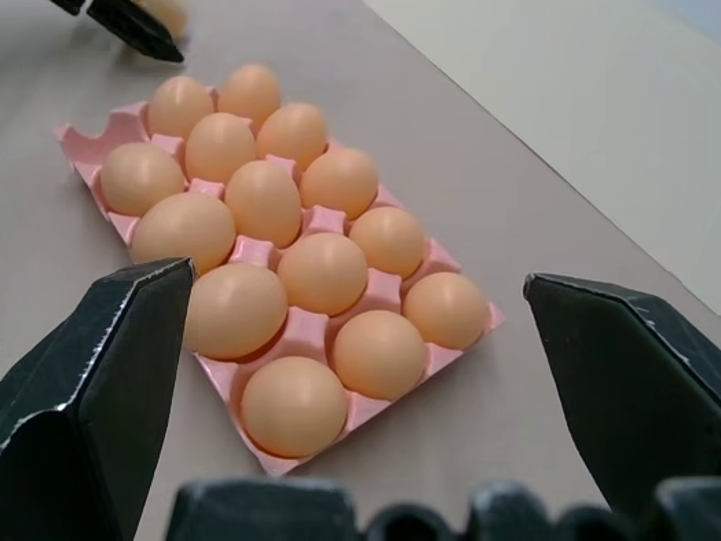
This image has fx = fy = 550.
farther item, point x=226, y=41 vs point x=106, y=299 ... point x=226, y=41
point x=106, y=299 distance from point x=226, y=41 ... 42.0 centimeters
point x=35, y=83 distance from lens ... 35.3 centimeters
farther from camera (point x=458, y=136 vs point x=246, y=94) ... point x=458, y=136
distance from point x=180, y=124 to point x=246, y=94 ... 5.2 centimeters
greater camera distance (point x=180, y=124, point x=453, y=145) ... point x=453, y=145
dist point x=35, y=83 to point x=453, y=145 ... 29.9 centimeters
